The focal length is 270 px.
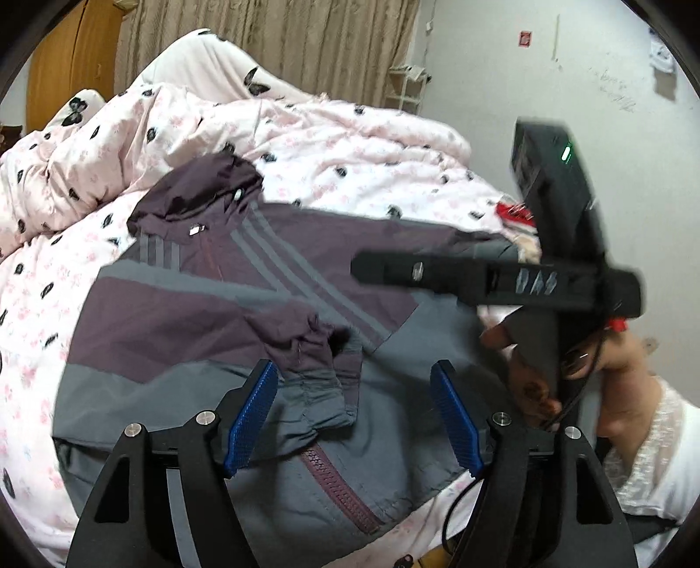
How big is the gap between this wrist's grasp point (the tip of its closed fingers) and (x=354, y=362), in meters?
0.026

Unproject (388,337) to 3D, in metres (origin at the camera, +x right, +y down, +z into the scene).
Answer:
(0.028, 0.031, 0.198)

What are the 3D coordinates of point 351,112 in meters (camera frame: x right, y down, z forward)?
(0.001, -0.459, 0.562)

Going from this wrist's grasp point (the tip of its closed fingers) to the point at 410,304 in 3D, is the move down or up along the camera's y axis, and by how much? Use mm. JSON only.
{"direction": "up", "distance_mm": 27}

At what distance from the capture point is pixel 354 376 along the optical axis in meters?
0.153

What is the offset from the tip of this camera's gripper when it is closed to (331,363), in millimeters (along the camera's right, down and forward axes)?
(-11, 4, 18)

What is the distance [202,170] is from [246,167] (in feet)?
0.246

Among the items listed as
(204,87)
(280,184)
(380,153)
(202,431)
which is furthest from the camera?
(204,87)

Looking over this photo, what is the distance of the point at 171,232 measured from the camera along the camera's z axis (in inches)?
9.86

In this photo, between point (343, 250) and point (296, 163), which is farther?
point (296, 163)

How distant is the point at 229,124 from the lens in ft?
1.278

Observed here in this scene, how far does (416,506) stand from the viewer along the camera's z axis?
0.149 metres

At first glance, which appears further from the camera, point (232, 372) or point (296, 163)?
point (296, 163)

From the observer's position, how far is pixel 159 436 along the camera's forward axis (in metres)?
0.064

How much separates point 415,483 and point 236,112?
2.026 feet

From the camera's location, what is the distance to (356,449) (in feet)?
0.477

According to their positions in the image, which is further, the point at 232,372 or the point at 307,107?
the point at 307,107

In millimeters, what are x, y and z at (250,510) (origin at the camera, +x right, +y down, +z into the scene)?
(-58, 124, 109)

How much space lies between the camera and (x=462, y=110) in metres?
1.389

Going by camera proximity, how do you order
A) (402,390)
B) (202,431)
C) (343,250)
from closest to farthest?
(202,431) < (402,390) < (343,250)

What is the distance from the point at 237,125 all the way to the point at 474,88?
1660 mm

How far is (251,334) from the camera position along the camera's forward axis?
0.164 metres

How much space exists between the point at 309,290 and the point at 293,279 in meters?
0.019

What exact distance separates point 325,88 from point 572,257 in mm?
2215

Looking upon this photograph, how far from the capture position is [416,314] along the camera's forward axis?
0.711ft

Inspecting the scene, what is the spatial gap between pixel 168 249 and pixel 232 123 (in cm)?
31.7

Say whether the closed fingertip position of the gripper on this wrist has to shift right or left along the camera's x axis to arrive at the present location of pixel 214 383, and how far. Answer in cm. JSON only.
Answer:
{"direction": "left", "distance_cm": 8.0}
